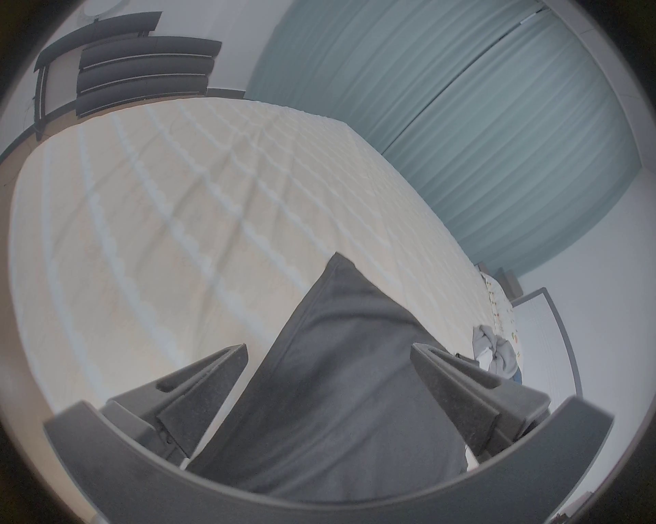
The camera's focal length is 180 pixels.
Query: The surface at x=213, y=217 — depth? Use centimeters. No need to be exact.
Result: About 19 cm.
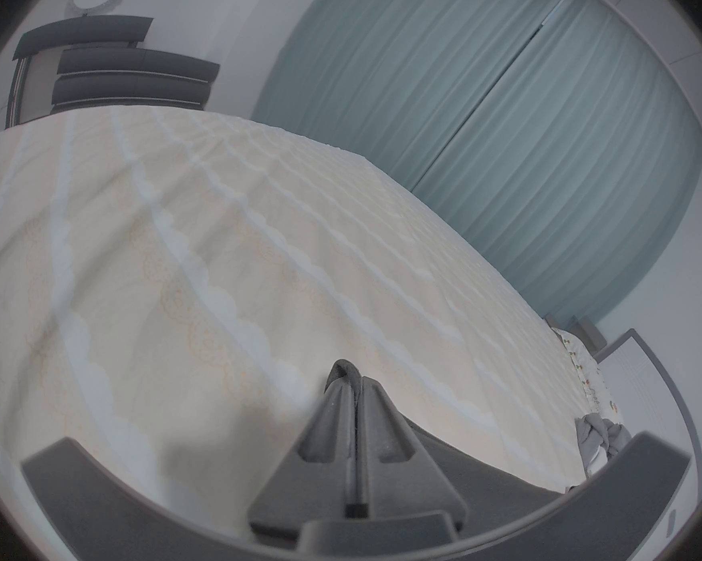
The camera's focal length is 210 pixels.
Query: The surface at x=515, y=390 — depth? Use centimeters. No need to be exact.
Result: About 21 cm.
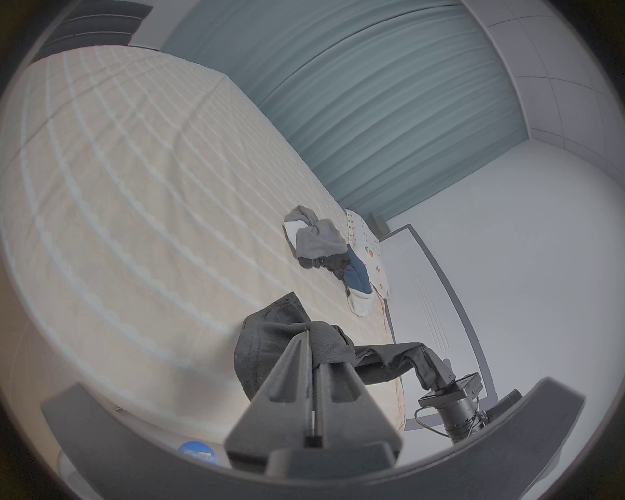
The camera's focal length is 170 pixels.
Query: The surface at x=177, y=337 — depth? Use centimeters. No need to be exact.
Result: About 18 cm.
